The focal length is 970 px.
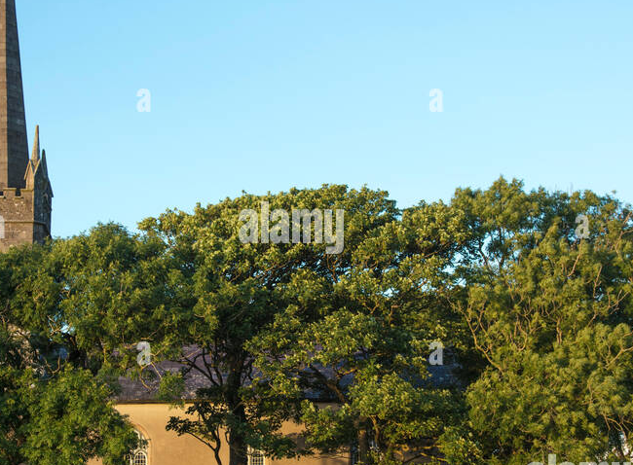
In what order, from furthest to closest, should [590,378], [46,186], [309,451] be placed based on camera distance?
[46,186] → [309,451] → [590,378]

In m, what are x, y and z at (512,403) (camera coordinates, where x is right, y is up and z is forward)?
(6.10, -5.33, 30.28)

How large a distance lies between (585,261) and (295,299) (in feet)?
32.2

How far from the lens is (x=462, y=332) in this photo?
33495 millimetres

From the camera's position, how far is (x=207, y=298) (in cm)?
3080

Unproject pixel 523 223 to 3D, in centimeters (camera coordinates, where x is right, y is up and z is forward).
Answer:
(814, 35, 3862)

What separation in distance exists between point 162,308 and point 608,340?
541 inches

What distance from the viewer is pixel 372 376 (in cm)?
3106

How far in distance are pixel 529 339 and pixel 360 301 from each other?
5.66m

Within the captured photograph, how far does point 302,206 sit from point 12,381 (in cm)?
1145

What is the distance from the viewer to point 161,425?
136 feet

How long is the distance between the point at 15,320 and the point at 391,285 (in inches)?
496

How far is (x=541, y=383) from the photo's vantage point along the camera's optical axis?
3032 cm

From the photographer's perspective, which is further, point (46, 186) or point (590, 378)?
point (46, 186)

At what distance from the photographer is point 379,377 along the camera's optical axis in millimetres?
31486

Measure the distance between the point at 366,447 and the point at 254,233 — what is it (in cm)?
842

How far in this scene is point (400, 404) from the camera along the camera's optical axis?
3010 centimetres

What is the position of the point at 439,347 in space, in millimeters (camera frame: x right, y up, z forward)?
(4130, -3883, 32672)

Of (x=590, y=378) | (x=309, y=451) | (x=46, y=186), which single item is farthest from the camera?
(x=46, y=186)

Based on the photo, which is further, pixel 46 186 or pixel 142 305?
pixel 46 186

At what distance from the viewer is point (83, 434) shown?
28.6 m

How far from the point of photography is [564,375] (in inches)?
1155
